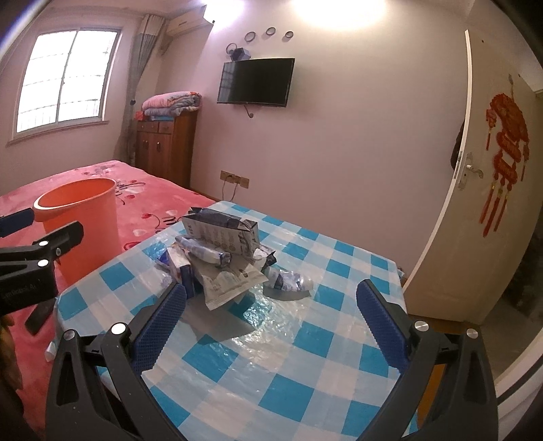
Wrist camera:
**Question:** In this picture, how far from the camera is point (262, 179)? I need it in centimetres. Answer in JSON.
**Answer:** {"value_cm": 177.2}

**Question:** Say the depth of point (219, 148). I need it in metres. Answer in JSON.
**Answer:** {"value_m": 1.907}

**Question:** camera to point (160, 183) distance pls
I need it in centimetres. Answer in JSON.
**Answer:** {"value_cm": 100.9}

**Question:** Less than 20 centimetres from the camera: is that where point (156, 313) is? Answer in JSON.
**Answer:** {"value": true}

